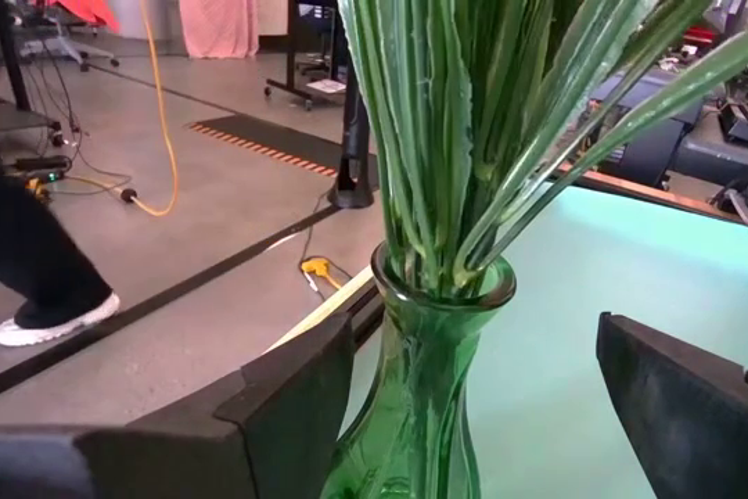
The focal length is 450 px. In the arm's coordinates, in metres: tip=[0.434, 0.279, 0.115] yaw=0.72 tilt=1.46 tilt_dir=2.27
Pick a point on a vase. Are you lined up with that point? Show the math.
Vase: pixel (405, 452)
Spot straight below the gripper: (480, 331)
Error right in the image ≈ -0.013 m
Error up in the image ≈ 0.001 m
Image right, in the arm's axes = (cos(yaw), sin(yaw)) = (cos(0.72), sin(0.72)) = (0.752, 0.659)
Image up, in the arm's axes = (-sin(yaw), cos(yaw)) = (-0.659, 0.752)
Move = error right × image right + error up × image up = -0.013 × (0.752, 0.659) + 0.001 × (-0.659, 0.752) = (-0.010, -0.008) m
New position = tip + move = (0.434, 0.279) + (-0.010, -0.008) = (0.424, 0.271) m
Distance to move = √((-0.010)² + (-0.008)²) = 0.013 m
Lined up (within 0.02 m)? 0.013 < 0.02, so yes
